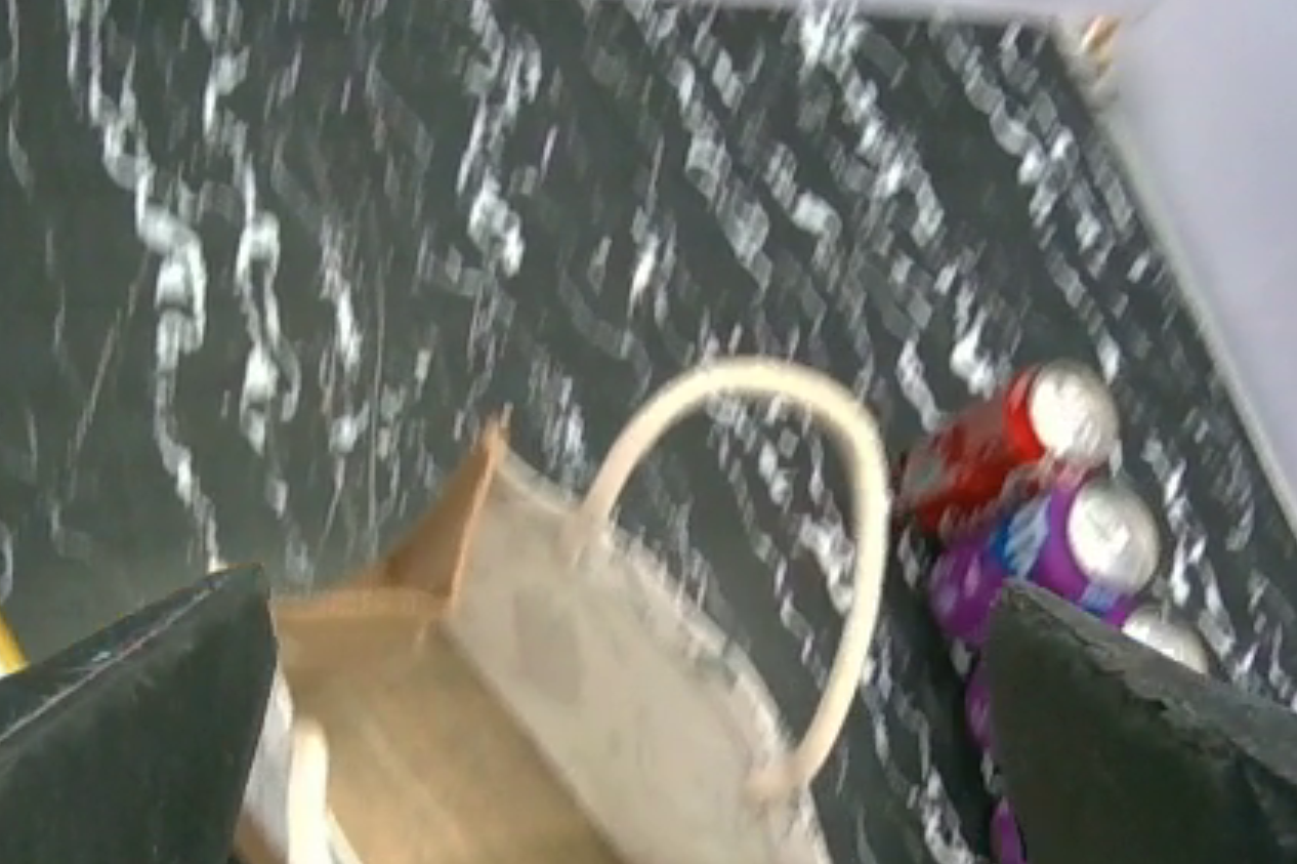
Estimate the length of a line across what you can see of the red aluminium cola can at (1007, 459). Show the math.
Physical size ≈ 5.7 cm
Edges: (978, 400), (1025, 494)
Size in pixels = √((1025 − 978)² + (494 − 400)²) = 105 px
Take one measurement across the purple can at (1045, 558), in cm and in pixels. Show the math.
Physical size ≈ 11.8 cm
Edges: (932, 573), (1161, 543)
Size in pixels = √((1161 − 932)² + (573 − 543)²) = 231 px
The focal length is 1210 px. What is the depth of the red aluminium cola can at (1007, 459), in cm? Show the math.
Depth = focal length × physical size ÷ size in pixels = 1210 × 5.7 ÷ 105 = 65.7 cm
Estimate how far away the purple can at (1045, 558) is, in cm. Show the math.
Depth = focal length × physical size ÷ size in pixels = 1210 × 11.8 ÷ 231 = 61.8 cm
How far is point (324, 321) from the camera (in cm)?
59.2
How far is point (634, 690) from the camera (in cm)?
48.0
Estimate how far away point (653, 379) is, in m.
0.660
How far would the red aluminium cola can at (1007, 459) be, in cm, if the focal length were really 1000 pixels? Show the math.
Depth = focal length × physical size ÷ size in pixels = 1000 × 5.7 ÷ 105 = 54.3 cm
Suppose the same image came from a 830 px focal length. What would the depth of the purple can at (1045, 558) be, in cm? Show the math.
Depth = focal length × physical size ÷ size in pixels = 830 × 11.8 ÷ 231 = 42.4 cm
